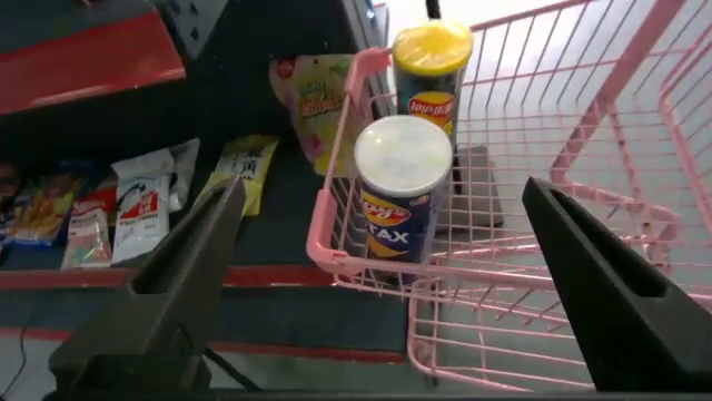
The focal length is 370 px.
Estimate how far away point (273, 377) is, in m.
1.021
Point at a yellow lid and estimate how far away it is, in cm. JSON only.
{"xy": [434, 45], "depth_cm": 31.4}
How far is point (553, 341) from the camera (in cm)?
89.6
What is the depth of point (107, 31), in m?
0.247
